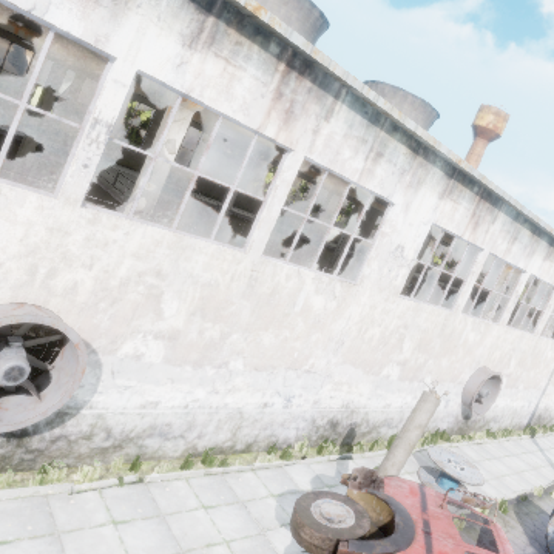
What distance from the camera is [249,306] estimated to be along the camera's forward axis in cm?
1233

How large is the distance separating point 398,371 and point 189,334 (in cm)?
854

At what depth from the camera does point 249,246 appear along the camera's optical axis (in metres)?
11.8

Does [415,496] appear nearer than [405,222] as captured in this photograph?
Yes

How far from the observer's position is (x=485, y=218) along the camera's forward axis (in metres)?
16.6

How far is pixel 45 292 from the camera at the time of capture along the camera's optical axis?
380 inches

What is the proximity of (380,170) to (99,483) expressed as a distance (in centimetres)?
965

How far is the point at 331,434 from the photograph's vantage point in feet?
53.5

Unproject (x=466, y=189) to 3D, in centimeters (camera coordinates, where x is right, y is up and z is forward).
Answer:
(631, 293, 1536)

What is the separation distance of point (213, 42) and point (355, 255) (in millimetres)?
28787

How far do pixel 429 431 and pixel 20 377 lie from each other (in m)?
15.7

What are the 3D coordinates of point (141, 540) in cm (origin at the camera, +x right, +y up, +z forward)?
(-243, -491, 1022)

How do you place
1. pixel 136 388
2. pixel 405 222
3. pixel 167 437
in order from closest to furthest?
pixel 136 388
pixel 167 437
pixel 405 222

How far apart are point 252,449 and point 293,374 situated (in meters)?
2.39

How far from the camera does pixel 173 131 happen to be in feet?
41.4

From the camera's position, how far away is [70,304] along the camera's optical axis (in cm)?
999

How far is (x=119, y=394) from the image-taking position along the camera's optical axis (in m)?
11.4

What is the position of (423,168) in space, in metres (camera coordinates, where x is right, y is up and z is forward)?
(4.36, 3.21, 13.85)

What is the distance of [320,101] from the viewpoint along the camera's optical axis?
11.1 metres

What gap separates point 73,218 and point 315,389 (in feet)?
28.1

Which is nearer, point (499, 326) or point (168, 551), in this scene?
point (168, 551)

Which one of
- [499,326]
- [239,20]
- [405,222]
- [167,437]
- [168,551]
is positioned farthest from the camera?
[499,326]

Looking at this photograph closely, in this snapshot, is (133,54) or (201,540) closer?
(133,54)
